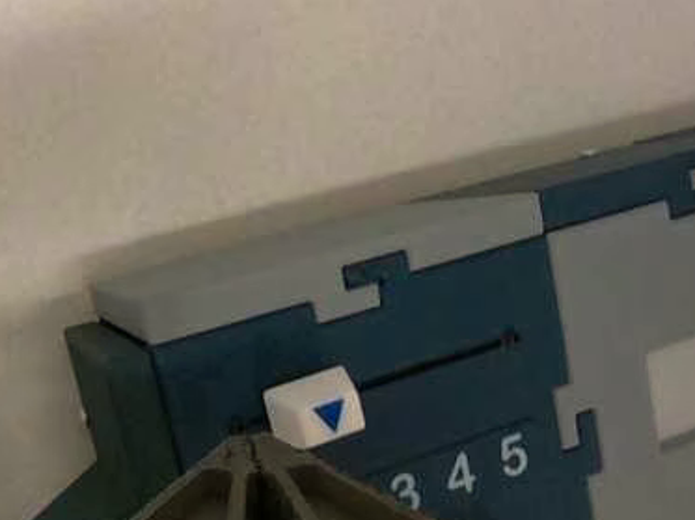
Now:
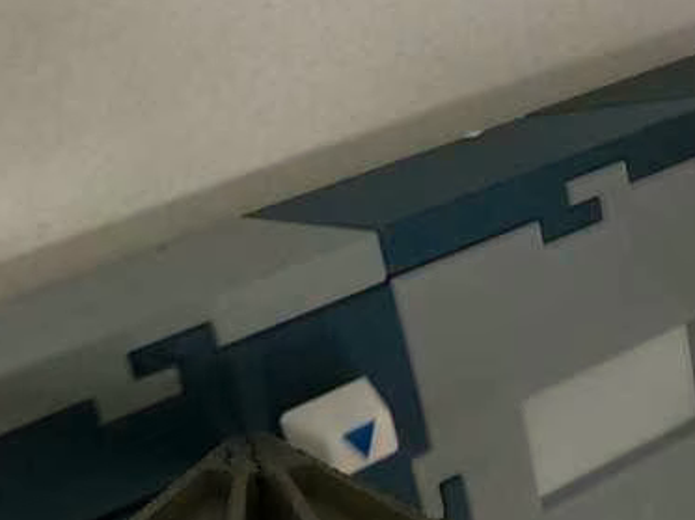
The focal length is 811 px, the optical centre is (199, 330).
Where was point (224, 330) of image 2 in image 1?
[416, 258]
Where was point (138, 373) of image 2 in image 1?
[348, 285]
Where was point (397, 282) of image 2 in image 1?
[552, 236]
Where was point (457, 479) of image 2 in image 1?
[590, 413]
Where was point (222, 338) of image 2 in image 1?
[414, 264]
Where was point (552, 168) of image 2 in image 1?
[680, 157]
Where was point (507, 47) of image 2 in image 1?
[615, 86]
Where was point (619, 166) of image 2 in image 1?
out of view
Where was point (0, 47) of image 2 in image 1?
[200, 51]
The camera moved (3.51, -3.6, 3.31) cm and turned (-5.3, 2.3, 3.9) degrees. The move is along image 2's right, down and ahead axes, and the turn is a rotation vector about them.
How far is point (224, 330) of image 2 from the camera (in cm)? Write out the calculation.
Same point in image 1: (416, 258)
Lens distortion: small
Without the rotation = (416, 258) rotated by (5.3, -2.3, -3.9) degrees = (376, 169)
Shift in y = 169 − 330 = -161 px
Pixels from centre = 169 − 330 = -161 px
Depth = (focal length × move down − pixels from centre × move ahead) ÷ shift = (811 × (-3.6) − (-161) × 3.31) ÷ (-161) = (-2919.6 − (-532.91)) ÷ (-161) = -2386.69 ÷ (-161) = 14.8 cm
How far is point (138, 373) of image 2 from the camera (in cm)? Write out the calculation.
Same point in image 1: (348, 285)
Lens distortion: small
Without the rotation = (348, 285) rotated by (5.3, -2.3, -3.9) degrees = (310, 201)
Shift in x = 310 − 138 = 172 px
Pixels from centre = 310 − 199 = 111 px
Depth = (focal length × move right − pixels from centre × move ahead) ÷ shift = (811 × 3.51 − 111 × 3.31) ÷ 172 = (2846.61 − 367.41) ÷ 172 = 2479.2 ÷ 172 = 14.4 cm
